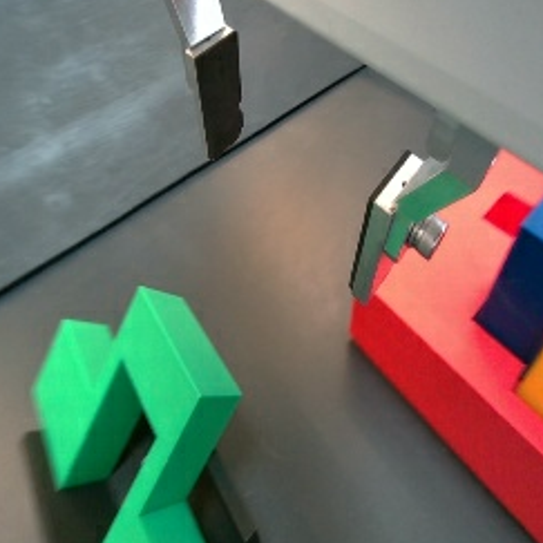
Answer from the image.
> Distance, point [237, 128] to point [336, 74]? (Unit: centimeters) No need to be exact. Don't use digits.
Thirty-five centimetres
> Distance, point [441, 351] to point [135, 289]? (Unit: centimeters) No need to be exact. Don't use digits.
Twenty-four centimetres
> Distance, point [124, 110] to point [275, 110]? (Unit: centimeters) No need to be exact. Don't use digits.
Seventeen centimetres
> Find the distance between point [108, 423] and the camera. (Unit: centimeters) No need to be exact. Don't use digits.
Nineteen centimetres
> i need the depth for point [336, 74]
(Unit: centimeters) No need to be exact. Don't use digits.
Forty-seven centimetres
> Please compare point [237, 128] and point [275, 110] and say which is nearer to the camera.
Point [237, 128]
